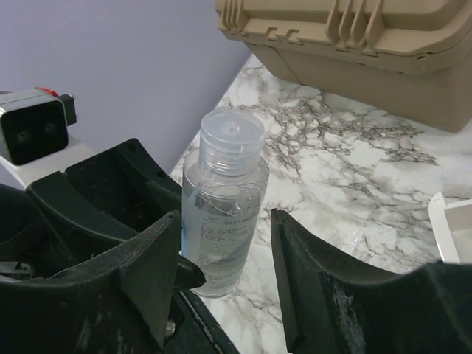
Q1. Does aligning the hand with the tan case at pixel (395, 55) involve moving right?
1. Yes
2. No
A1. 1. Yes

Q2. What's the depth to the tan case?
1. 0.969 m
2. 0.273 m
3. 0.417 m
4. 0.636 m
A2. 2. 0.273 m

